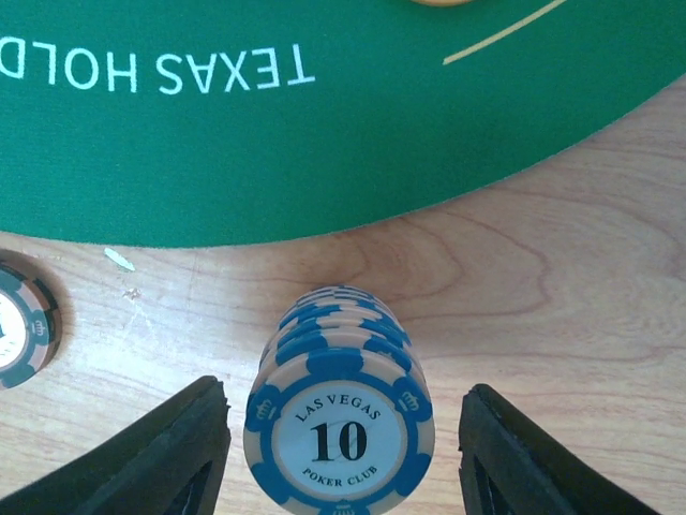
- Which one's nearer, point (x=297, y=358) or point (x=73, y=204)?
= point (x=297, y=358)
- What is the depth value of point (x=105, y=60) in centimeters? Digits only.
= 11.3
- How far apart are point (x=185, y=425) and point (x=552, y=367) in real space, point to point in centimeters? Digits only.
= 11.5
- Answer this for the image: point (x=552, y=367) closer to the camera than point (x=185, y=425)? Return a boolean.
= False
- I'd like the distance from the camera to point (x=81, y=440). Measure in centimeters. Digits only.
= 13.7
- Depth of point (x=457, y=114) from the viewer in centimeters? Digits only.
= 11.8
